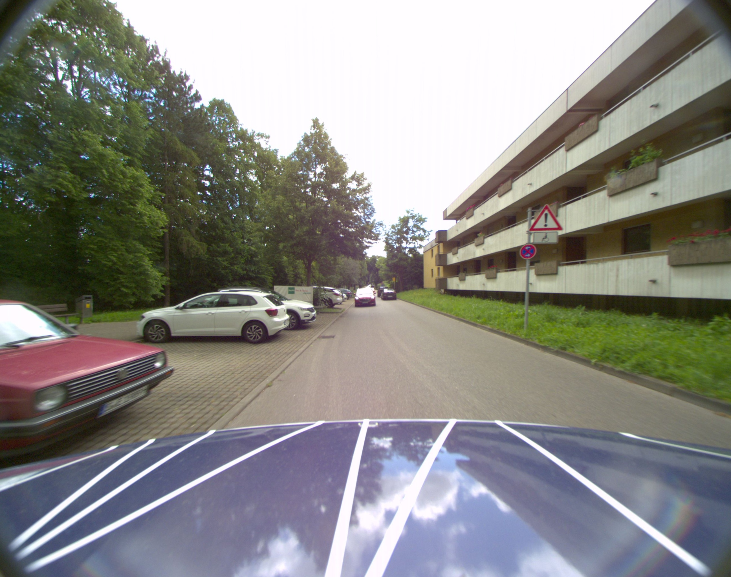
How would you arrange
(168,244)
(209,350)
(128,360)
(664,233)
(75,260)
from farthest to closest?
(168,244), (75,260), (664,233), (209,350), (128,360)

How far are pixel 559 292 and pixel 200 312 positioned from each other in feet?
47.6

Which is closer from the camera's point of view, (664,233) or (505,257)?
(664,233)

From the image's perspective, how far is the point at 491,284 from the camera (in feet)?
61.3

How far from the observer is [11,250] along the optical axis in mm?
14818

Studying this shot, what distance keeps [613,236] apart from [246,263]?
27490 millimetres

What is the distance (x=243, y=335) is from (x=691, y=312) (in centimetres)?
1406

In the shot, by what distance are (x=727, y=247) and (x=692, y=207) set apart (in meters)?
2.92

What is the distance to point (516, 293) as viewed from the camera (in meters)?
18.6

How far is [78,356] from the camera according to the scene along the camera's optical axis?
3051 millimetres

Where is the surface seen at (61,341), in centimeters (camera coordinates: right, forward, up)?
(-387, 324, -64)

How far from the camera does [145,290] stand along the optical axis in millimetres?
18234

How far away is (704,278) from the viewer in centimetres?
683

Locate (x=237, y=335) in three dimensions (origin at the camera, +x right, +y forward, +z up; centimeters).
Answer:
(-353, 698, -120)

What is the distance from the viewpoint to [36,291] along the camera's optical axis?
45.8 feet

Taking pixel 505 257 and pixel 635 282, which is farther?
pixel 505 257

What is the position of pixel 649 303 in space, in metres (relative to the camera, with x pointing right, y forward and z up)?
(10.77, 9.78, -0.45)

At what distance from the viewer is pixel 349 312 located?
729 inches

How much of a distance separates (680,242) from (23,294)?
96.9 feet

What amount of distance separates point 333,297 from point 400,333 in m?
11.1

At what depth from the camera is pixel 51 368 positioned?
2.64 metres

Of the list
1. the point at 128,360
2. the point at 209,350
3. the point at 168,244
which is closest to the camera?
the point at 128,360

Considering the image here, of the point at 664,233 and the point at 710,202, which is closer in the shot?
the point at 710,202
